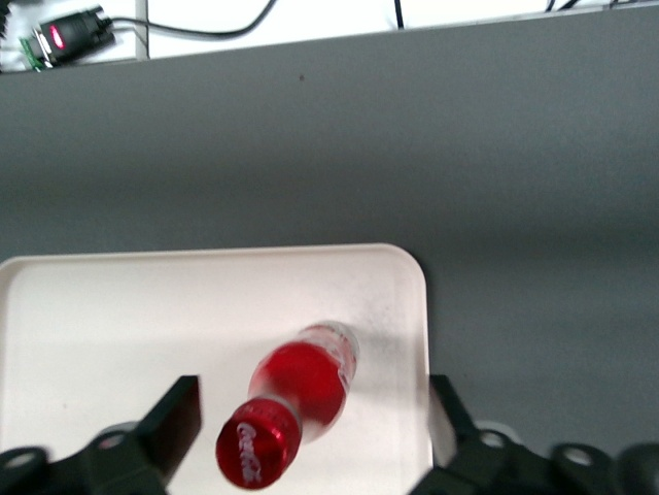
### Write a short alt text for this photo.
A small red-capped bottle stands on a pale tray between two black gripper fingers.

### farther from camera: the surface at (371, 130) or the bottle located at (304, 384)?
surface at (371, 130)

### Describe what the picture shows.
A camera looks down past black gripper fingers at a red and clear bottle on an off-white tray, with a grey surface behind it and some black cables at the top.

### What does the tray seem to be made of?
Smooth, pale plastic

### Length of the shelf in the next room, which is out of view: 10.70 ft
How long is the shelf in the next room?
The shelf in the next room is 10.70 ft long.

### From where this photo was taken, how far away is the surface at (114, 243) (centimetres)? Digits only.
34.4

